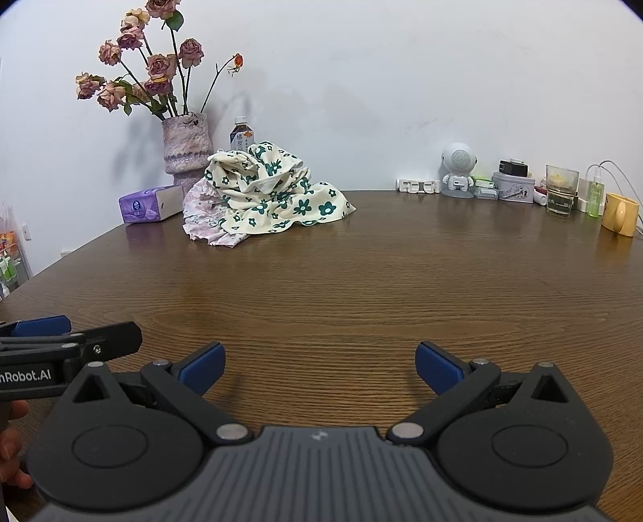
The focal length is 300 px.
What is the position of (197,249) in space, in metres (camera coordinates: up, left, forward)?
(0.032, 0.179, 0.407)

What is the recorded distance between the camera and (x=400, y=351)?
0.195m

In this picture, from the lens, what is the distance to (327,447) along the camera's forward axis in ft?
0.171

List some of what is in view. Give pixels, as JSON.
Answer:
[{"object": "glass cup", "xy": [561, 191]}, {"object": "yellow mug", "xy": [621, 219]}]

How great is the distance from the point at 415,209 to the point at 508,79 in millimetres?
493

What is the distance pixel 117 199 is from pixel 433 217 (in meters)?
1.002

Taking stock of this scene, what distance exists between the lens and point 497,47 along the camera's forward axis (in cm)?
51.7

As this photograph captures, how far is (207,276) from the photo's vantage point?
0.323 metres

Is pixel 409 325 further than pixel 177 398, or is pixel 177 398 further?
pixel 409 325

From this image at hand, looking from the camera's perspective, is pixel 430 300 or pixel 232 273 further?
pixel 232 273

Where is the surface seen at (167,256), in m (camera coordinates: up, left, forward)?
(0.021, 0.220, 0.389)

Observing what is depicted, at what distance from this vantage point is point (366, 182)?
2.441 feet

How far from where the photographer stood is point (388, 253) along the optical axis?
353mm

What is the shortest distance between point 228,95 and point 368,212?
0.522 meters

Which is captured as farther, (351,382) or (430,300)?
(430,300)

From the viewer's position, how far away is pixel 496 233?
16.13 inches

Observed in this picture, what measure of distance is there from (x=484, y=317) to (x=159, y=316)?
11.24 inches

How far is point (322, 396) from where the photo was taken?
164 millimetres
